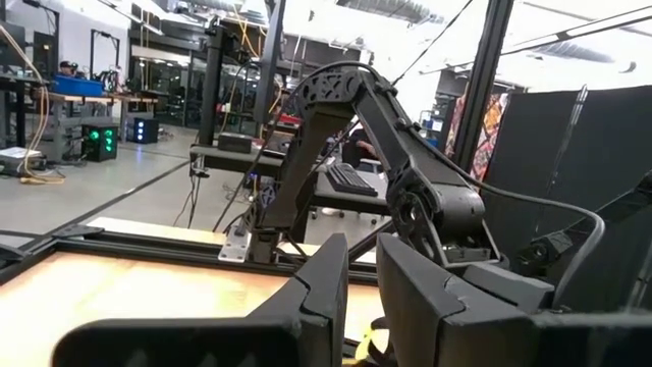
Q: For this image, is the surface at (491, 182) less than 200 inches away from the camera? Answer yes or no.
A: yes
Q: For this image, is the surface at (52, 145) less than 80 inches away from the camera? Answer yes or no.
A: no
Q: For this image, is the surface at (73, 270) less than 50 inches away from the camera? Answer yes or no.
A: yes
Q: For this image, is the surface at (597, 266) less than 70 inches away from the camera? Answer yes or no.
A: no
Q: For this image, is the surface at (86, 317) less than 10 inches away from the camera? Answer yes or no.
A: no
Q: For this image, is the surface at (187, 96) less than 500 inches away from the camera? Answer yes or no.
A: yes
